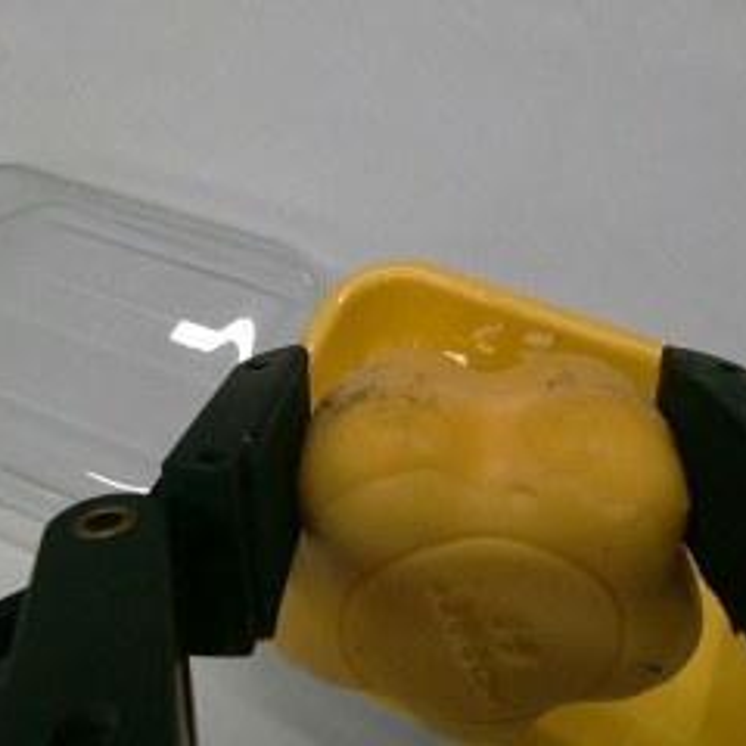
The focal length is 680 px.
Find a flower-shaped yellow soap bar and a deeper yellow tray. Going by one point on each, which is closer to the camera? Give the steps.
Flower-shaped yellow soap bar: at (492, 604), depth ≈ 8.0 cm
Deeper yellow tray: at (738, 700), depth ≈ 14.1 cm
Comparison: 8.0 < 14.1
Closer: flower-shaped yellow soap bar
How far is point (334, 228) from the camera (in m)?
0.219
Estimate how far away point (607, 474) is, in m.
0.079
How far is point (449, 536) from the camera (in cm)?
7.7
